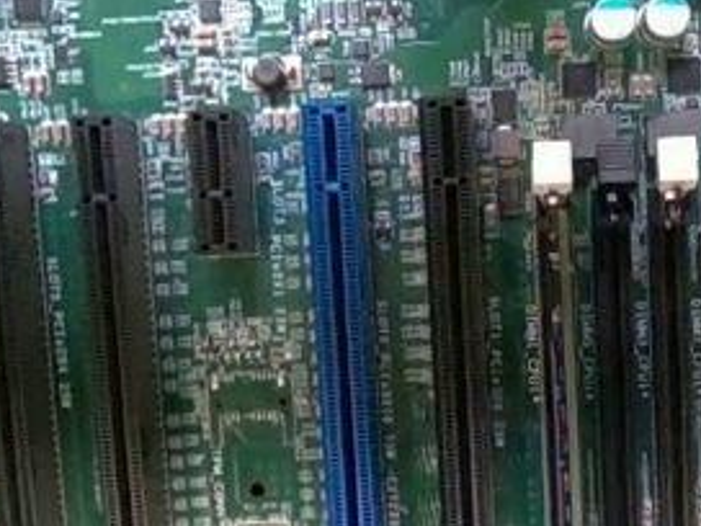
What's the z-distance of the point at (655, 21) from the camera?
Relative to the camera, the point at (655, 21) sits at a depth of 17.2 cm.
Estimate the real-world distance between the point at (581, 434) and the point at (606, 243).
The direct distance between the point at (581, 434) and the point at (606, 243) works out to 3.5 cm.
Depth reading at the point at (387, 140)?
Looking through the camera, the point at (387, 140) is about 18.8 cm away.
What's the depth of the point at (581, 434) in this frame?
The distance between the camera and the point at (581, 434) comes out to 18.1 cm.
